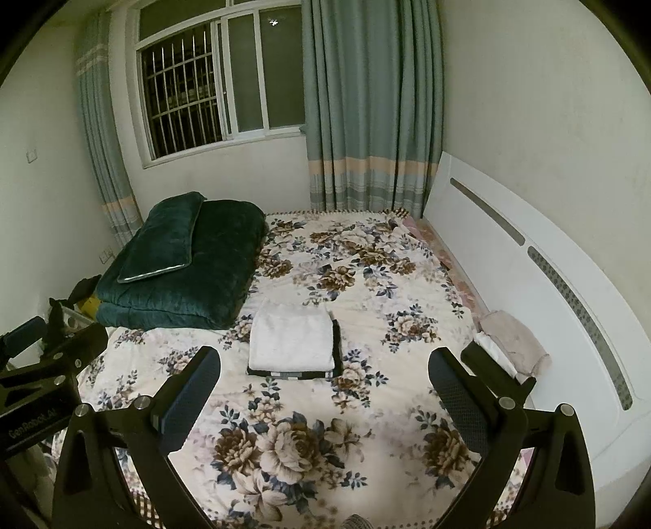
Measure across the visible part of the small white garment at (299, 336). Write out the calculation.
Actual size ~ 26.5 cm
Endpoints: (250, 334), (333, 338)
Size in the image = sqrt((333 - 250)**2 + (338 - 334)**2) = 83 px
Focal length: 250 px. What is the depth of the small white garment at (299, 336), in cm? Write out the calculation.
Distance = focal length * actual size / size in the image = 250 * 26.5 / 83 = 79.8 cm
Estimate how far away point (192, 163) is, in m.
1.668
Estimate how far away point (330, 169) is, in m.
1.663
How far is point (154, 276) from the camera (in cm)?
95.9
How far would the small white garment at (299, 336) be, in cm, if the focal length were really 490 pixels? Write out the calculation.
Distance = focal length * actual size / size in the image = 490 * 26.5 / 83 = 156.4 cm
